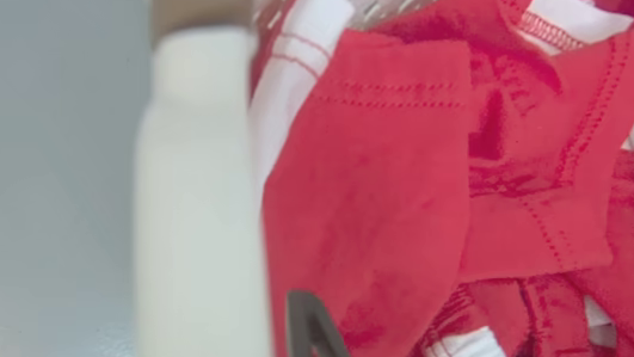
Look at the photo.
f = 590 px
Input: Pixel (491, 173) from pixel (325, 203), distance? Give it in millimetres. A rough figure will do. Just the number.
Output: 54
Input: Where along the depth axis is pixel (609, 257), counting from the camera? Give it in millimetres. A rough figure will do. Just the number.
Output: 172
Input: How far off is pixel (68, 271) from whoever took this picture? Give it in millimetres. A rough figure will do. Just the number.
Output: 167
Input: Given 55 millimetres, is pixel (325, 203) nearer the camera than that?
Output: No.
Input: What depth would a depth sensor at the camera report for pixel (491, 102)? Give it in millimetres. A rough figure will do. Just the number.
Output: 161
